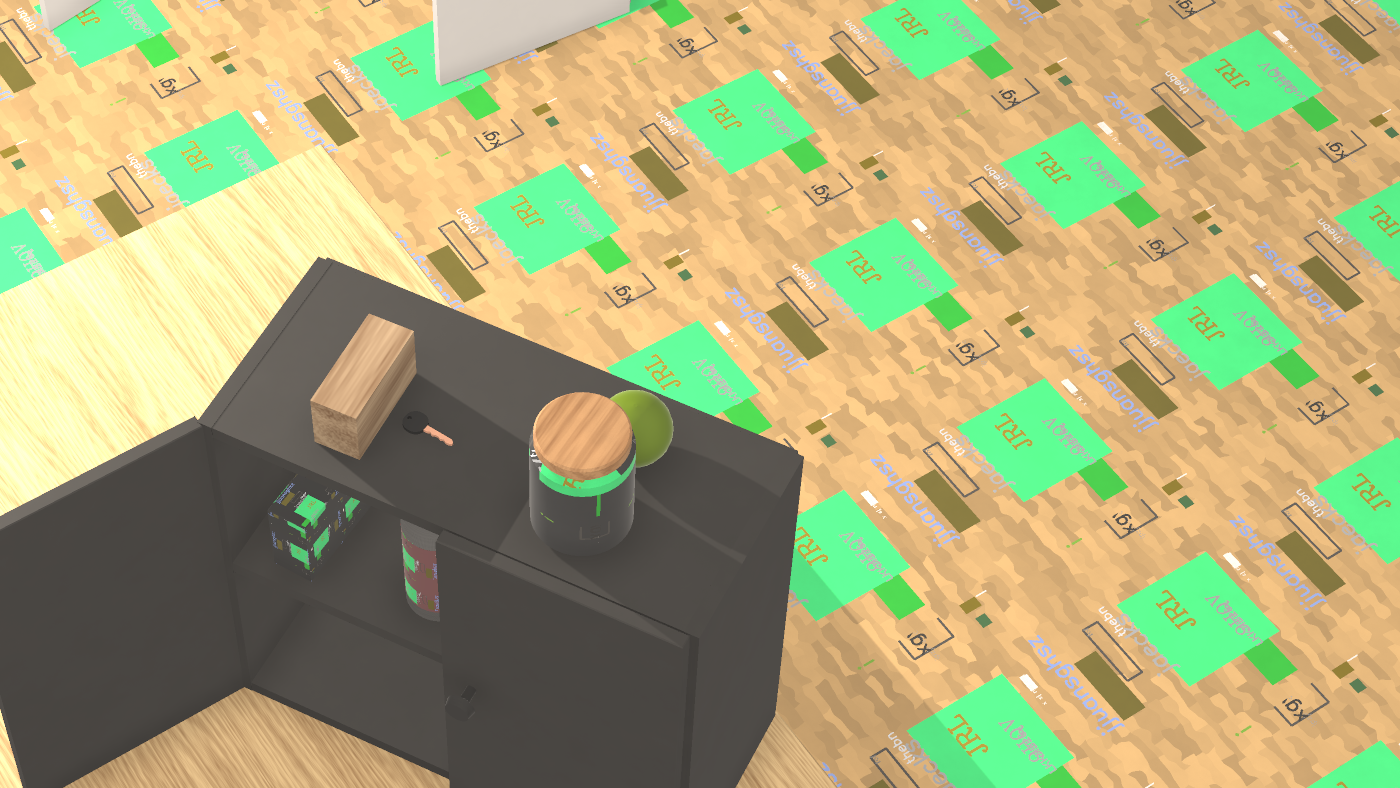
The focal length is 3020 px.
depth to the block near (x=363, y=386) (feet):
8
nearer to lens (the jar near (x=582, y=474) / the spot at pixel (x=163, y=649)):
jar near (x=582, y=474)
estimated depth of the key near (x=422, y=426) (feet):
9
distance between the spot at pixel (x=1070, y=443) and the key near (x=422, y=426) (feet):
5
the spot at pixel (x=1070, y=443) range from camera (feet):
13
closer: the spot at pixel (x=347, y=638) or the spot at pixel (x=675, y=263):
spot at pixel (x=347, y=638)
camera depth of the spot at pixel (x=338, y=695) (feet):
10
